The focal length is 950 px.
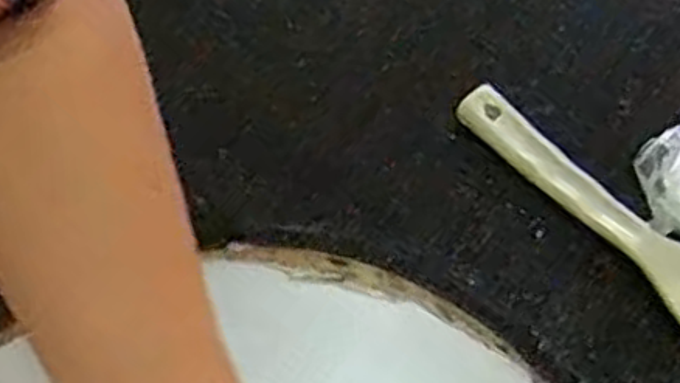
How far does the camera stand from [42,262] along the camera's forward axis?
1.173ft

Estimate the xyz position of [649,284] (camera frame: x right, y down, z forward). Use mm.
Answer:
(138, 41, 415)

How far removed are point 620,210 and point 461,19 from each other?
0.158 m

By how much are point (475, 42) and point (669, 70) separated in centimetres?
10.6

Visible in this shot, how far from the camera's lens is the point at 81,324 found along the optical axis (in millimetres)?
360

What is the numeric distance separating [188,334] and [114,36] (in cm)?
11.2

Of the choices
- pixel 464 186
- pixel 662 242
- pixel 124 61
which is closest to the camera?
pixel 124 61

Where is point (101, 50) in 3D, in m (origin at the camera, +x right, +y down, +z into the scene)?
(-0.084, -0.050, 0.346)

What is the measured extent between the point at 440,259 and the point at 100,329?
6.37 inches

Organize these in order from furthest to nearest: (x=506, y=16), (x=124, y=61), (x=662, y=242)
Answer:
(x=506, y=16) > (x=662, y=242) > (x=124, y=61)

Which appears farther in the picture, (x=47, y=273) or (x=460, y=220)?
(x=460, y=220)

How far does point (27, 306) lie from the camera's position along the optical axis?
0.363m

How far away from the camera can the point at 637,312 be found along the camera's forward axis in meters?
0.415

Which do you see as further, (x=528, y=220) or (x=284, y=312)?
(x=284, y=312)

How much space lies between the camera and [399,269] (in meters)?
0.450

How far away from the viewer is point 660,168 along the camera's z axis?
403 millimetres

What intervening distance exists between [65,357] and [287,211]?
0.449 ft

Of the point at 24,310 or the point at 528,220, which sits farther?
the point at 528,220

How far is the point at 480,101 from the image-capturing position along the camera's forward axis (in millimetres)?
462

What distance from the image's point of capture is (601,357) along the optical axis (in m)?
0.412

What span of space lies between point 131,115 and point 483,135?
17.9 centimetres

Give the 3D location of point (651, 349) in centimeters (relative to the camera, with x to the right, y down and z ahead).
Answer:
(13.6, 6.9, 40.7)

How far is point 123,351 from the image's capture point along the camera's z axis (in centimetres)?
36.0
